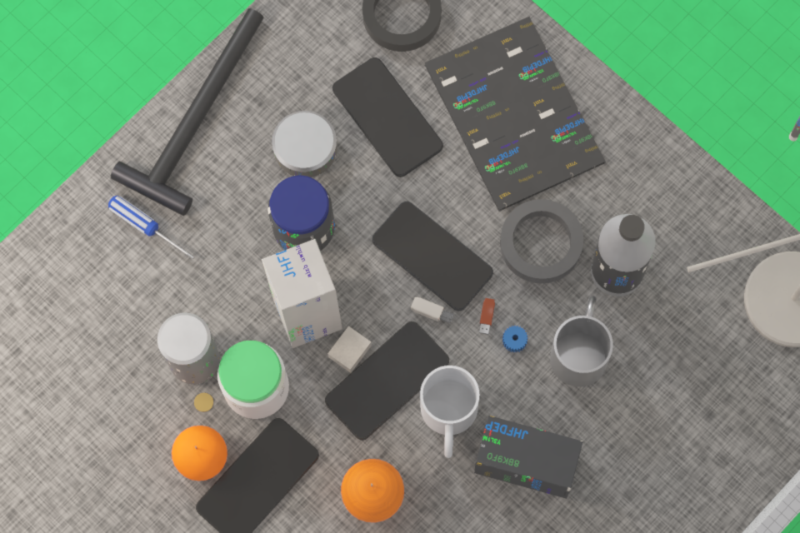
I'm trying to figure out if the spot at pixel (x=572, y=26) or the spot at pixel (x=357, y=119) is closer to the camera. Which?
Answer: The spot at pixel (x=357, y=119)
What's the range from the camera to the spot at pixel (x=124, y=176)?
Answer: 2.62 metres
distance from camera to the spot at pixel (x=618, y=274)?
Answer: 2.49 metres
